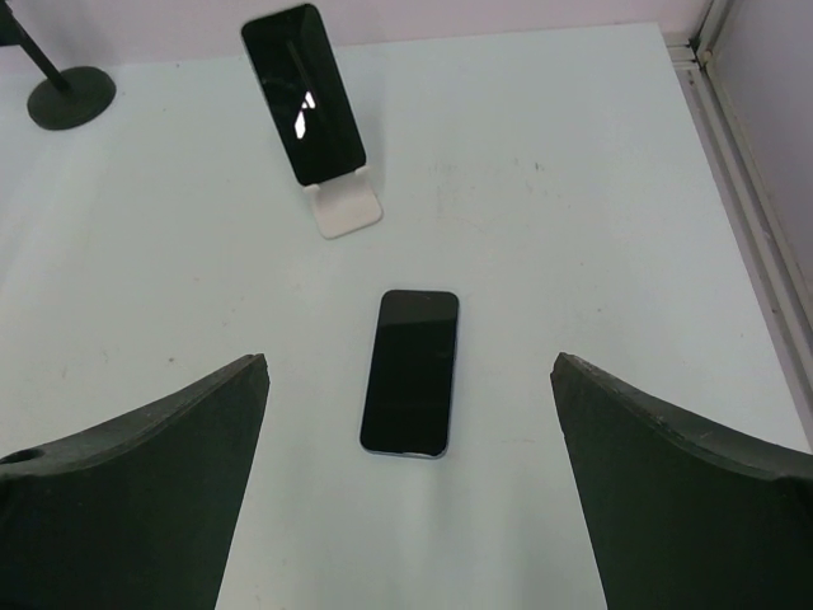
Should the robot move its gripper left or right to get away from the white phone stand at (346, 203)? right
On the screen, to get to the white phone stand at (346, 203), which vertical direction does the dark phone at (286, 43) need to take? down
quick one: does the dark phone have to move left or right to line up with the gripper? right
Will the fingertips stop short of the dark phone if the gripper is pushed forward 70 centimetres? no
